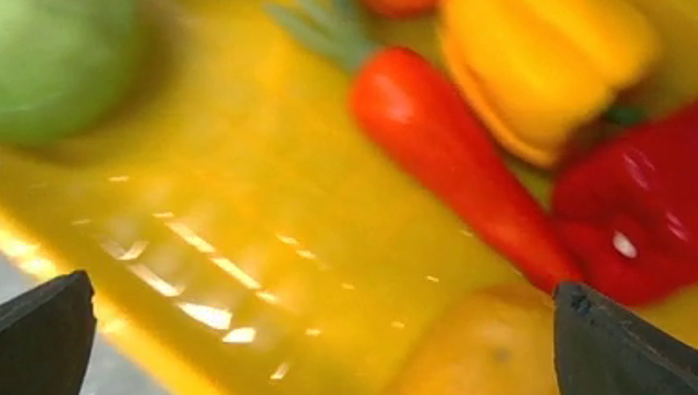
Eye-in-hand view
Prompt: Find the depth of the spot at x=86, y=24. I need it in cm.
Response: Estimated at 30.1 cm.

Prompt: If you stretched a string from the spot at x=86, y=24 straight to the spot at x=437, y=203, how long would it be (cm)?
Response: About 16.5 cm.

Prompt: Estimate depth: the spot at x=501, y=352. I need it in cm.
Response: Its depth is about 28.5 cm.

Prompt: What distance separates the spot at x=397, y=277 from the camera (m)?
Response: The spot at x=397, y=277 sits about 0.350 m away.

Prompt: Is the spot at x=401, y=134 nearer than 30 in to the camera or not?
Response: yes

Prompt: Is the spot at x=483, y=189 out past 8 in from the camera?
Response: yes

